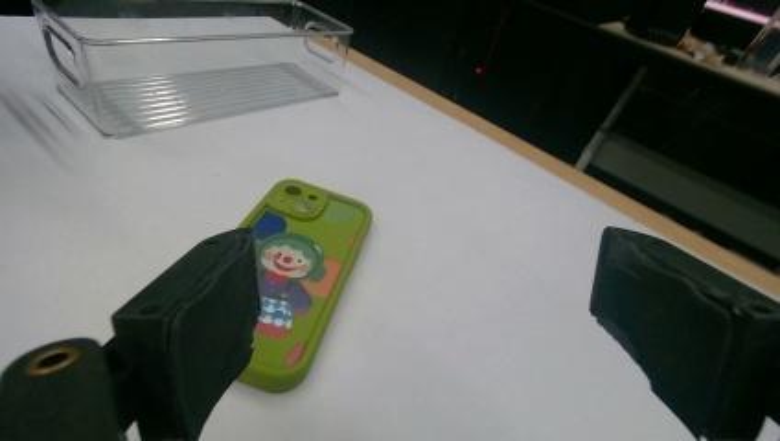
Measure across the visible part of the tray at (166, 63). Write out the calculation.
Real size ≈ 26.7 cm
Edge pixels: (54, 68), (343, 68)
Size in pixels = 343 - 54 = 289 px
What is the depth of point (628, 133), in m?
1.595
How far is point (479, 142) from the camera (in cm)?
46.9
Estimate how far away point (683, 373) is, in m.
0.070
